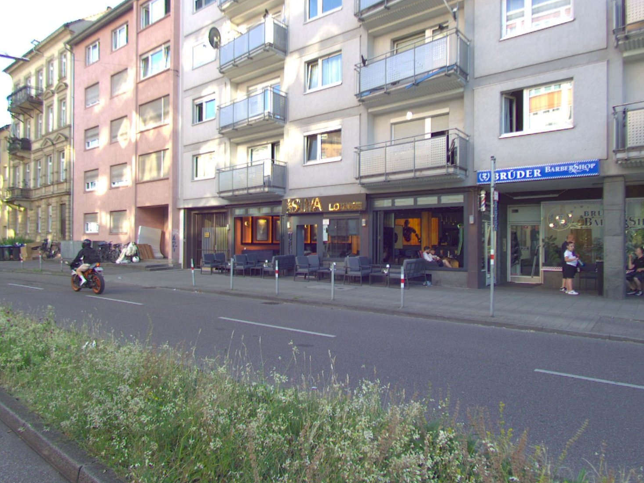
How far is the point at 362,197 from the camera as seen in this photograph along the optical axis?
52.1 ft

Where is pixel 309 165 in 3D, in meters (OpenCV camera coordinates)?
(-0.49, -2.93, 17.28)

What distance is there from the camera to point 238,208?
2022 cm

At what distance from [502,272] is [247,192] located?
33.5ft

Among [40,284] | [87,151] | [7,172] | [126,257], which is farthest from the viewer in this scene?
[7,172]

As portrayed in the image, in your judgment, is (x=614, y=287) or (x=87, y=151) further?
(x=87, y=151)

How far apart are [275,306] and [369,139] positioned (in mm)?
7514

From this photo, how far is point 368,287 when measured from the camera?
1447 centimetres

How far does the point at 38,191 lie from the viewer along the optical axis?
34715 millimetres

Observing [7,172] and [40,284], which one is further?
[7,172]

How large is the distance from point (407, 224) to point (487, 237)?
24.4ft

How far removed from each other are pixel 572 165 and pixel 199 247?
17325mm

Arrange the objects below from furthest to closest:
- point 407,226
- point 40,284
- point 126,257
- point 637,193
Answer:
point 126,257
point 407,226
point 40,284
point 637,193

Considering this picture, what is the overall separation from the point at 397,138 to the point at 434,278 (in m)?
4.98

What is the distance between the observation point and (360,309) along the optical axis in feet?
34.6

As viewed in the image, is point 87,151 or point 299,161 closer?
point 299,161

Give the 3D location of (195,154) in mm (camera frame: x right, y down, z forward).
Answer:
(-6381, -4275, 21809)

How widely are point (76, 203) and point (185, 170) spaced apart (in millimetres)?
13385

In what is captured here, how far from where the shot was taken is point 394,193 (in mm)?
15288

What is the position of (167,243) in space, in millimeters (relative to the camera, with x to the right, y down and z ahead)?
(-9369, 158, 26133)

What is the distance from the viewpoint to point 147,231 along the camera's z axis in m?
25.3

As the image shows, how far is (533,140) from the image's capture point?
12553 millimetres

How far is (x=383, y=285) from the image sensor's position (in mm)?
15019
